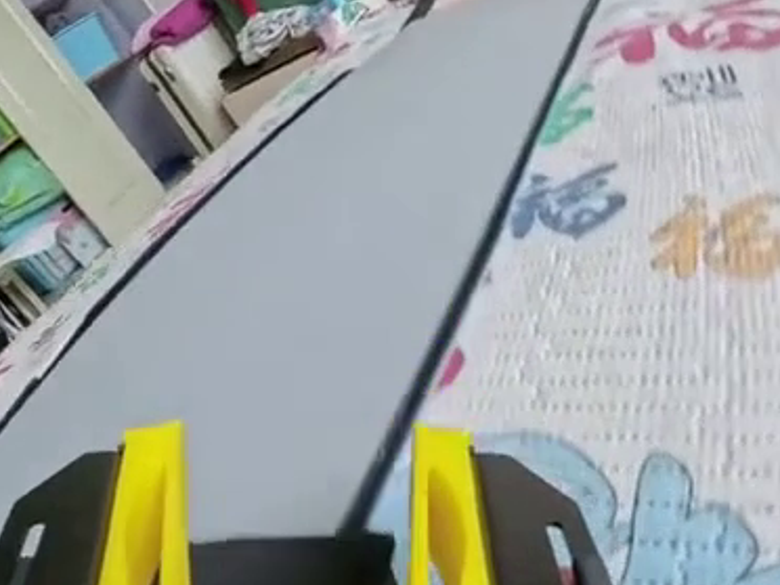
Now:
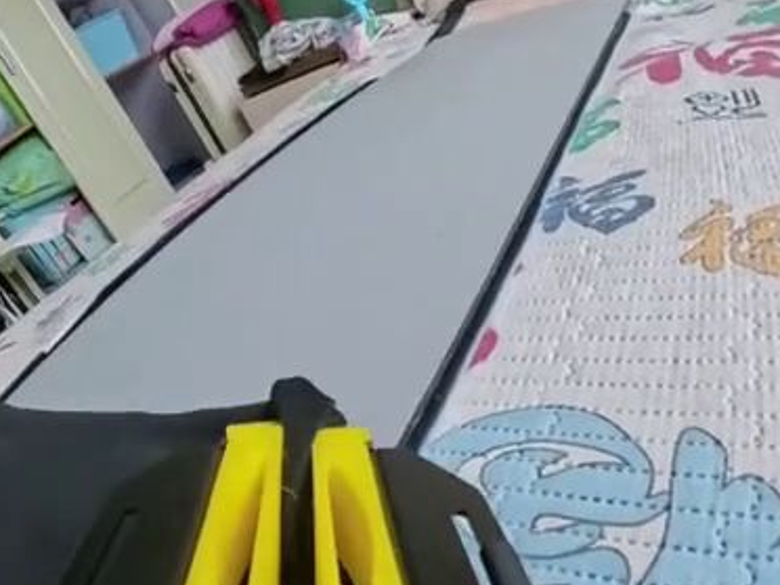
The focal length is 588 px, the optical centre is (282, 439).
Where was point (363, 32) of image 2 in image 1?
[340, 18]
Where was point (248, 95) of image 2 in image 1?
[230, 89]
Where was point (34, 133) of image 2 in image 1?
[20, 144]
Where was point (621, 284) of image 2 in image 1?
[590, 294]
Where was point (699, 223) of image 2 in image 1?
[671, 222]
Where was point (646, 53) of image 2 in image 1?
[620, 30]
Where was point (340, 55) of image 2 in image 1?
[318, 44]
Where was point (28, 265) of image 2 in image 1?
[25, 276]
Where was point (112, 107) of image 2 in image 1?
[95, 112]
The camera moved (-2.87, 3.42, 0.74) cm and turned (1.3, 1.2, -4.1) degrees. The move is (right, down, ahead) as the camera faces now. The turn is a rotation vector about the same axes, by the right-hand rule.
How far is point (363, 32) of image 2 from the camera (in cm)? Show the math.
Same point in image 1: (340, 18)
Lens distortion: too large to triangulate
Depth by eye ≈ 231.5 cm
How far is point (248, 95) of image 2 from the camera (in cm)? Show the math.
Same point in image 1: (230, 89)
Lens distortion: too large to triangulate
Depth by eye ≈ 290.9 cm
